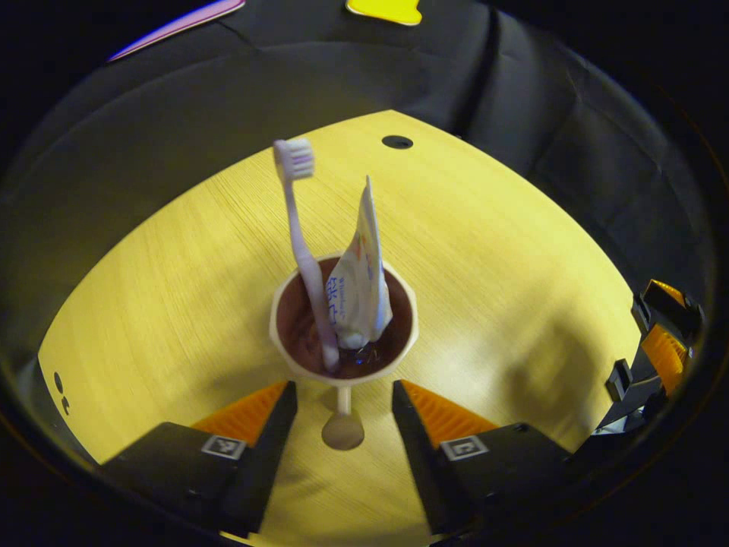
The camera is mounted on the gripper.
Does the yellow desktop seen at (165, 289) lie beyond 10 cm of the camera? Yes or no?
Yes
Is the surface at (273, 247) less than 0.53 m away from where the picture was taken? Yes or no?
Yes
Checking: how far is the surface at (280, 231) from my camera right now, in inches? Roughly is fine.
About 10 in.
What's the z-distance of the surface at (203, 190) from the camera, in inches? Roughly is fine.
I'd estimate 11 in.
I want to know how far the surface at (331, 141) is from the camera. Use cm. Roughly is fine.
Depth: 34 cm.
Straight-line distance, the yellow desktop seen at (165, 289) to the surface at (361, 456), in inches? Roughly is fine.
About 11 in, straight-line.
